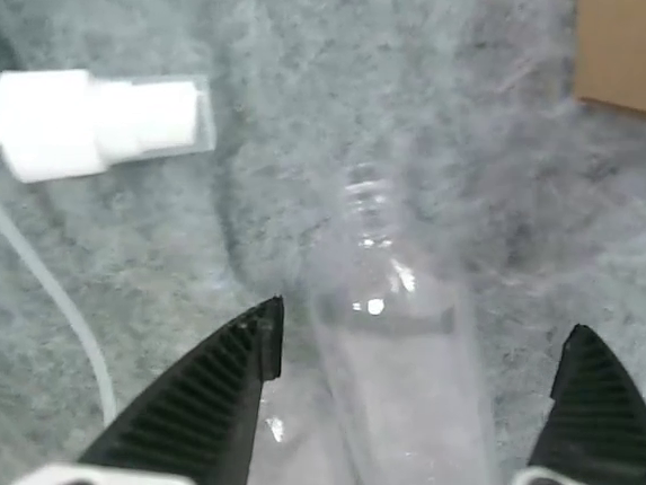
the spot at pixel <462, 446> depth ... 7.5 inches
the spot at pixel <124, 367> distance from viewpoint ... 6.2 inches
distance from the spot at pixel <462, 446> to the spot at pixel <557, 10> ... 5.9 inches
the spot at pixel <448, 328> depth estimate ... 6.7 inches
